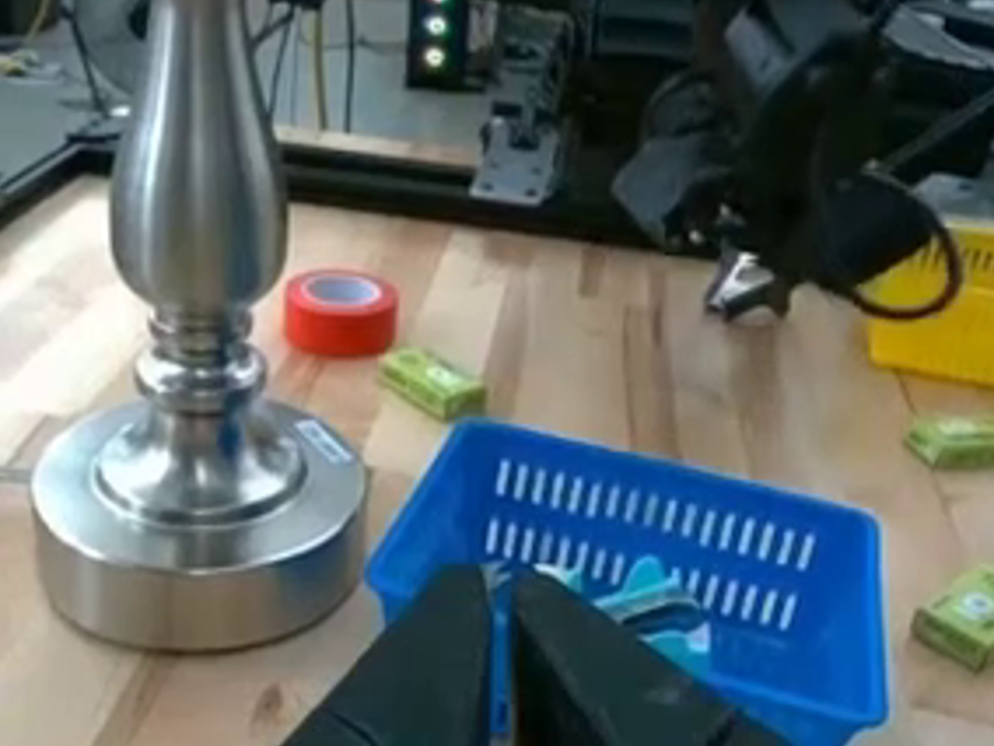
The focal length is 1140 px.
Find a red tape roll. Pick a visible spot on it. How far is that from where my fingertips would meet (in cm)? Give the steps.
Where the fingertips would meet: pixel (500, 617), depth ≈ 11.0 cm
Red tape roll: pixel (341, 306), depth ≈ 60.2 cm
Ahead = object depth - fingertip depth = 60.2 - 11.0 = 49.2 cm
Right of the fingertips ≈ -3.9 cm
Down from the fingertips ≈ -7.9 cm
Distance = sqrt(ahead^2 + right^2 + down^2) = sqrt(49.2^2 + (-3.9)^2 + (-7.9)^2) = 50.0 cm
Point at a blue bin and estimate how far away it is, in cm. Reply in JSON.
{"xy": [530, 499], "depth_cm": 43.4}
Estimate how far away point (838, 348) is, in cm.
66.4
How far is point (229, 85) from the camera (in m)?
0.348
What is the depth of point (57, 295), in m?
0.625
